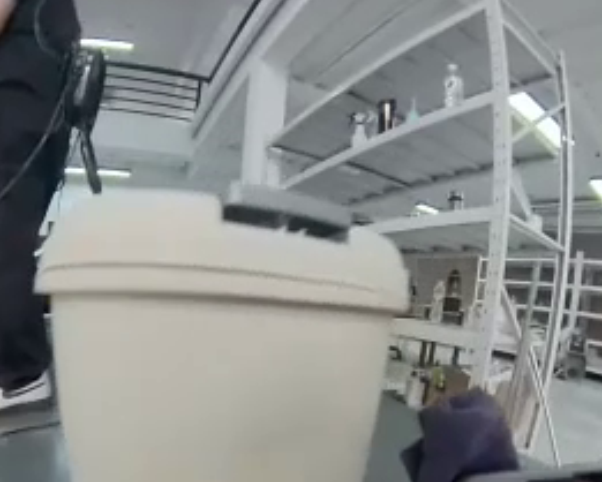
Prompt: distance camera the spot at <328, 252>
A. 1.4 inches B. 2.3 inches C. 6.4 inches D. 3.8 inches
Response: C

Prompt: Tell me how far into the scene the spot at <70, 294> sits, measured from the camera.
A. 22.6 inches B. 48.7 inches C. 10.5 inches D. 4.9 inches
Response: D

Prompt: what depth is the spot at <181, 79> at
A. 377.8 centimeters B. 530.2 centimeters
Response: B

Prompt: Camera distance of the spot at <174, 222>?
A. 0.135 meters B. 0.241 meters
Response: A

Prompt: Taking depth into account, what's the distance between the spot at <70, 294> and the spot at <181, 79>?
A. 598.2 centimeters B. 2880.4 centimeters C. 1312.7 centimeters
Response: A

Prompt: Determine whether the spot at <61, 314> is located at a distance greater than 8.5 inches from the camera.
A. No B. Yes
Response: A

